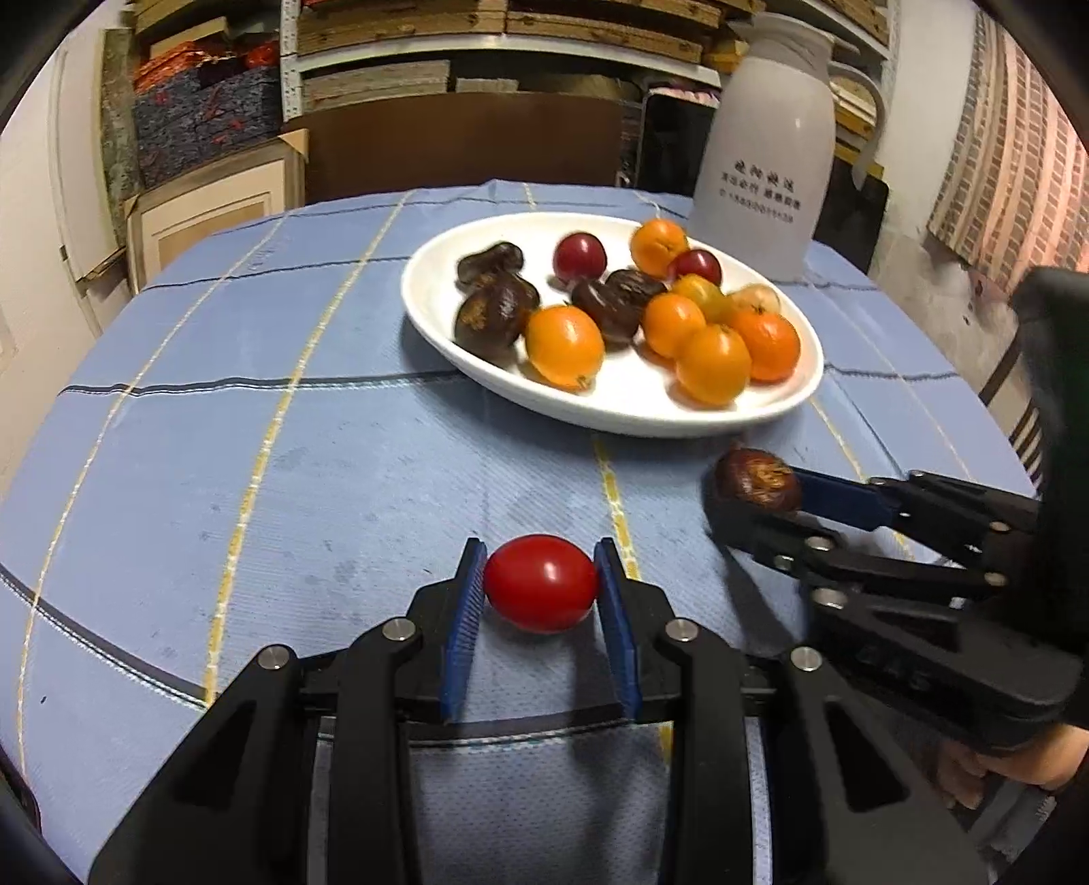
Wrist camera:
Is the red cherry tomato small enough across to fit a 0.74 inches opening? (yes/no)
No.

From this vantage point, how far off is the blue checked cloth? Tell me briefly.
Somewhere near 6.9 inches.

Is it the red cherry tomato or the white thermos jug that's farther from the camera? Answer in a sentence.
The white thermos jug is farther.

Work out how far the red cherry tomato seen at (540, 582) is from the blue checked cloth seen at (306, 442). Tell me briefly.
Estimated: 5.3 inches.

